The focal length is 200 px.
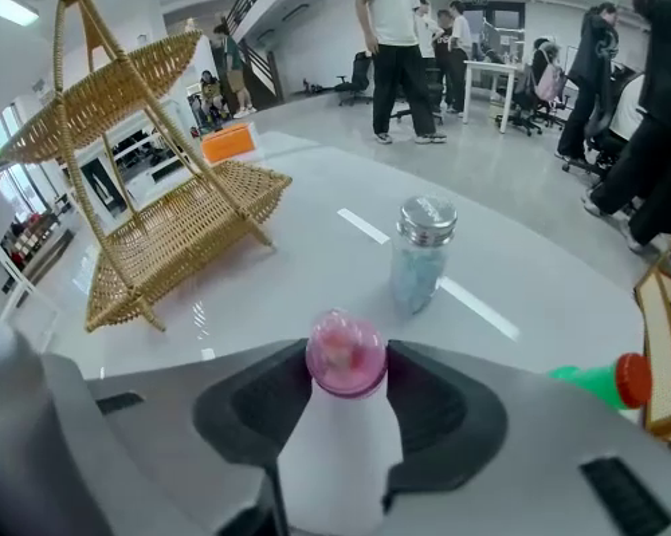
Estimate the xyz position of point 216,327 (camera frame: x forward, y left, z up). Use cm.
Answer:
(18.0, 11.4, -5.9)

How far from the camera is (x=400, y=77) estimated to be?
121.7 cm

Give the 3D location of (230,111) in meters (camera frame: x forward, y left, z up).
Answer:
(3.429, 2.412, 3.353)

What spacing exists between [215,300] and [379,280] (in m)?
0.17

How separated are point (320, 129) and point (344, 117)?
65.6cm

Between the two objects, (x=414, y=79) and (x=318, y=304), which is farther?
(x=414, y=79)

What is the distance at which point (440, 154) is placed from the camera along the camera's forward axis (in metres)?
1.28

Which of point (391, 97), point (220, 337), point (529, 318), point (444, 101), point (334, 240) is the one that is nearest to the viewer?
point (529, 318)

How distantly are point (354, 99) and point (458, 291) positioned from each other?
4985mm

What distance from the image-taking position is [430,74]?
1588mm

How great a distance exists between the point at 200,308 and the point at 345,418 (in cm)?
17.6

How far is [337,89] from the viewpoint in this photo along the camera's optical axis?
335.4cm

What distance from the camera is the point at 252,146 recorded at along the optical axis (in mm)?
511

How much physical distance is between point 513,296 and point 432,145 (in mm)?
1805

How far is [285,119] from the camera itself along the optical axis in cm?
316.9

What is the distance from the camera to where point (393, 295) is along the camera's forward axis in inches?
6.63

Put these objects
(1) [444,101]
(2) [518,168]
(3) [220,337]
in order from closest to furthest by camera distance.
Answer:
(3) [220,337], (2) [518,168], (1) [444,101]

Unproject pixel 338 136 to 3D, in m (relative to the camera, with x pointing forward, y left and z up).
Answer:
(1.886, -0.017, 1.411)

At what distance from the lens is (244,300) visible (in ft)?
0.64

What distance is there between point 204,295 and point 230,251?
0.07 meters

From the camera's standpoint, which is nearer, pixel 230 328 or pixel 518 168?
pixel 230 328

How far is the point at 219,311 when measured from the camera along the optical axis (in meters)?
0.19

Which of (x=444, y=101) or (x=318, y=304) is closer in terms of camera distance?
(x=318, y=304)
